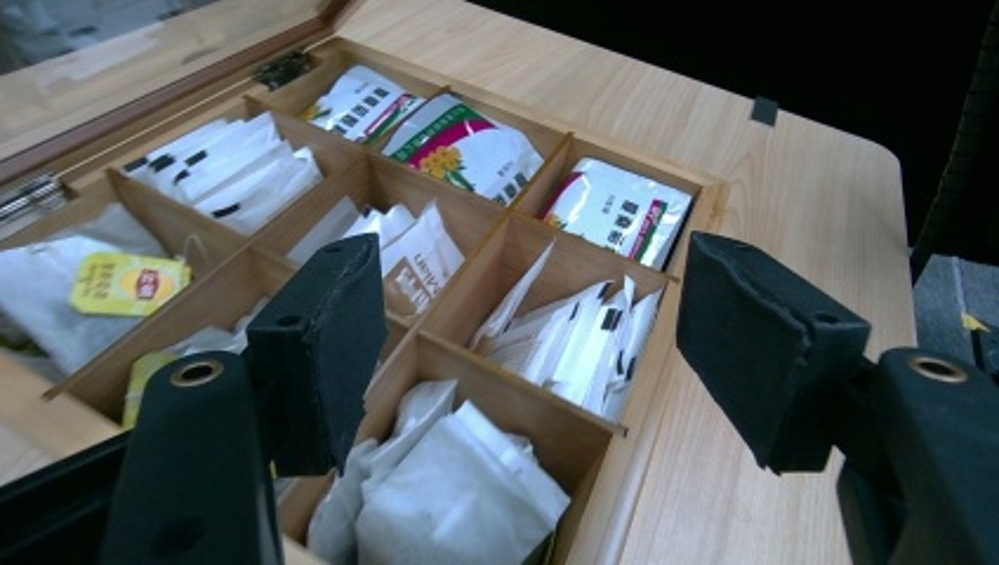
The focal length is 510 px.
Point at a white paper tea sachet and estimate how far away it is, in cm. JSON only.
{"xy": [477, 154], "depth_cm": 24.5}
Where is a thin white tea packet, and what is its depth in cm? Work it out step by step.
Location: (618, 208)
Endpoints: (564, 185), (677, 233)
Span in pixels = sqrt((677 - 564)^2 + (233 - 185)^2) = 123 px
Actual span: about 5.7 cm
Depth = focal length * actual span / span in pixels = 510 * 5.7 / 123 = 23.6 cm
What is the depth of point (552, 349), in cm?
18.2
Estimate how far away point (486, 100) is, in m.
0.26
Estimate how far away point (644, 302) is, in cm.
19.5
